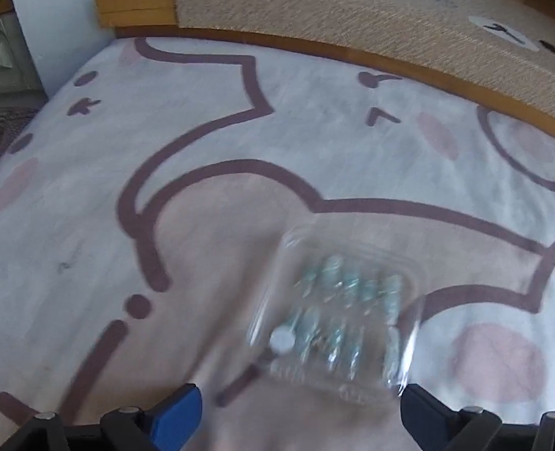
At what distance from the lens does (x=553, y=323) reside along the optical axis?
176mm

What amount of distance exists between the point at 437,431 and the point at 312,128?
202 millimetres

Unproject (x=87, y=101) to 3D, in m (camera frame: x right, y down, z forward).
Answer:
(-0.153, -0.107, 0.275)

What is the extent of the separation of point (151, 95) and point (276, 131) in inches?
4.16

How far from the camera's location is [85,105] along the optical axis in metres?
0.272

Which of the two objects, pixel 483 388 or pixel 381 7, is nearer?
pixel 483 388

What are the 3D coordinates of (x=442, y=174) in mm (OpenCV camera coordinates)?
(107, -37, 236)

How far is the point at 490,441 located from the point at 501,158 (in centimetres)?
24.2

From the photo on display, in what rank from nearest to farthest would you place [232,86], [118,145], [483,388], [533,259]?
[483,388], [533,259], [118,145], [232,86]

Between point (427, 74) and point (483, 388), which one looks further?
point (427, 74)

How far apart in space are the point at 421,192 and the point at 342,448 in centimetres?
15.5

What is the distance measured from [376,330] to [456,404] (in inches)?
2.09

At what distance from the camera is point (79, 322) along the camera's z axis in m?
0.167

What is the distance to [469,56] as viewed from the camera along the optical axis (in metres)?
0.256

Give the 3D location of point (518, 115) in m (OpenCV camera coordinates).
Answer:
(0.209, -0.109, 0.284)

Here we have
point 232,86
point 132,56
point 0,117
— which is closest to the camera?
point 232,86

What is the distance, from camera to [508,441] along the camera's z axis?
74 mm

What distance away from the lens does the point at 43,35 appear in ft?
1.110

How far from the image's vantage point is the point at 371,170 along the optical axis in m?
0.232

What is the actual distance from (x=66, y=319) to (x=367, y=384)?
14.9 centimetres

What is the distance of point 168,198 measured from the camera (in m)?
0.212

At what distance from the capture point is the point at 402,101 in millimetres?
278

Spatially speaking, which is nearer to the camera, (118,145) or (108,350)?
(108,350)
